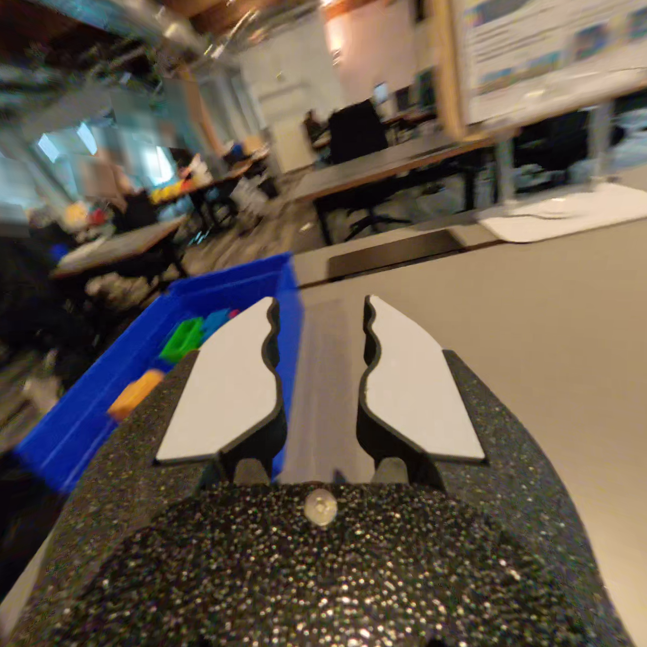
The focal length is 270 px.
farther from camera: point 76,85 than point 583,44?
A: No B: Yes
B

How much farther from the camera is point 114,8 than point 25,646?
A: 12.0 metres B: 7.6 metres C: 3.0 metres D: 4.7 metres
C

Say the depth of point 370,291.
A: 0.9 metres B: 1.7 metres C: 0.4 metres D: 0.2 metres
C

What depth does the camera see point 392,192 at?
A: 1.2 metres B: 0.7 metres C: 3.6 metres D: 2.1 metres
D

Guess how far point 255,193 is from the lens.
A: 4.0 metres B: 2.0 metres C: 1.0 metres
A

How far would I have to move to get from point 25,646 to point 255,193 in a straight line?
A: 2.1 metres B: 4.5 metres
B

